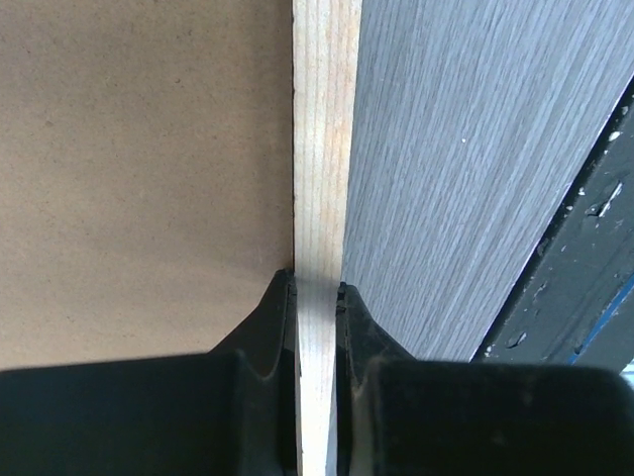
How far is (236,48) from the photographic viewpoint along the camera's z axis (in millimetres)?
140

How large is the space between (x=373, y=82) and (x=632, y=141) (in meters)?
0.117

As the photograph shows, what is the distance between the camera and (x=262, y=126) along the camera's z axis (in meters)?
0.157

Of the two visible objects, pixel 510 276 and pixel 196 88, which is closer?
pixel 196 88

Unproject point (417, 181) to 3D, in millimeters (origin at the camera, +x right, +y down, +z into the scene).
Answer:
(43, -24, 183)

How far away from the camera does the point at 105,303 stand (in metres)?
0.201

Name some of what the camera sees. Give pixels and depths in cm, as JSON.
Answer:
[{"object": "wood strip", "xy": [323, 146], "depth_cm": 10.9}]

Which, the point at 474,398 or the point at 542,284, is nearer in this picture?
the point at 474,398

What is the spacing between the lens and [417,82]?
15.7cm

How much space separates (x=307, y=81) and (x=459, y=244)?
13.4 centimetres

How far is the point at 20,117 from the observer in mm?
149

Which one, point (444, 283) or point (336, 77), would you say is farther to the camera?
point (444, 283)

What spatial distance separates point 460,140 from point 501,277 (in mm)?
87

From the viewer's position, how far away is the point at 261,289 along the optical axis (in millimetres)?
202

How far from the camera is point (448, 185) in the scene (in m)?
0.186

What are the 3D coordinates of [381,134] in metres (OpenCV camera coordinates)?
(0.025, -0.040, 0.169)

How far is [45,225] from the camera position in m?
0.175

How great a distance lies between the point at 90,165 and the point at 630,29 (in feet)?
0.662
